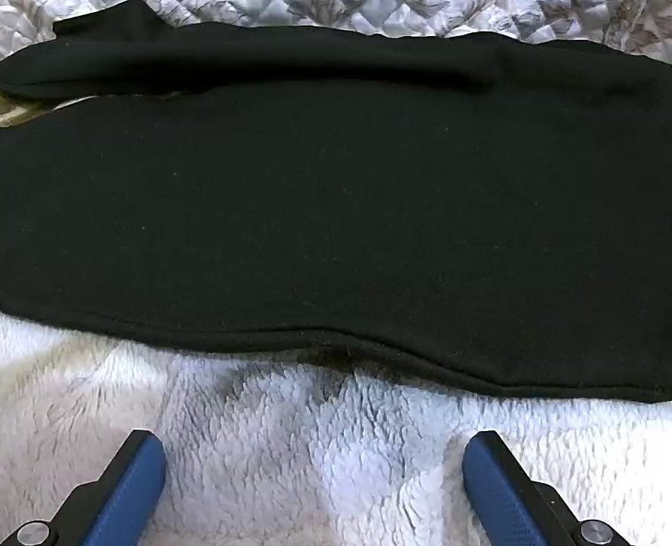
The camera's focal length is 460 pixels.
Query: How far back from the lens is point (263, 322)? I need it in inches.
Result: 5.1 inches
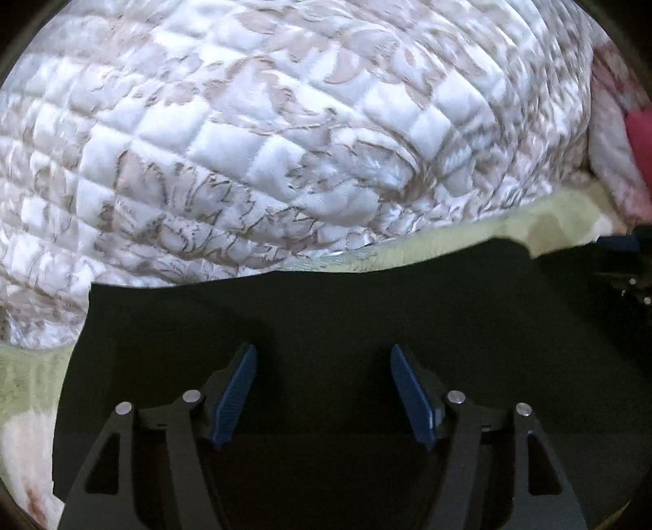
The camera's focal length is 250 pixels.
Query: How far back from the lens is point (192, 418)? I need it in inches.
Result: 2.5 inches
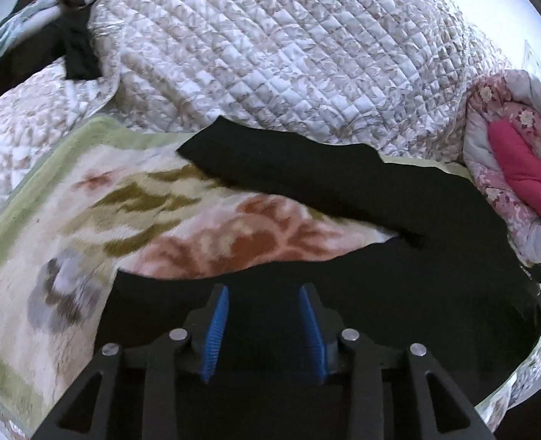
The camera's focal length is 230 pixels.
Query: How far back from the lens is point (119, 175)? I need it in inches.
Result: 9.6 inches
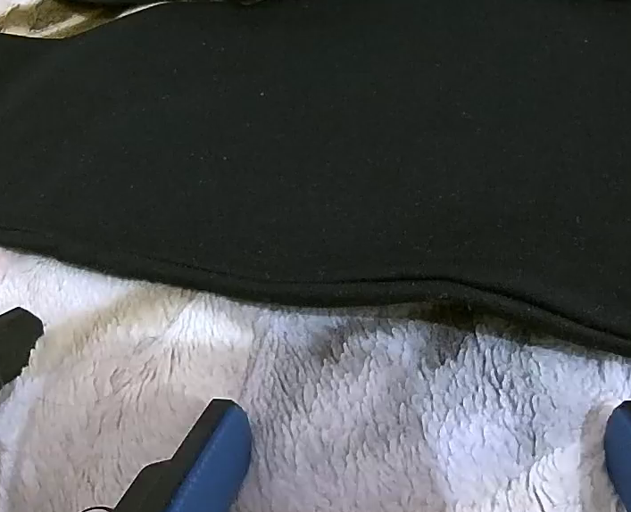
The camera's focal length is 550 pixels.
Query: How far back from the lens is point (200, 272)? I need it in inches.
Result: 5.7 inches
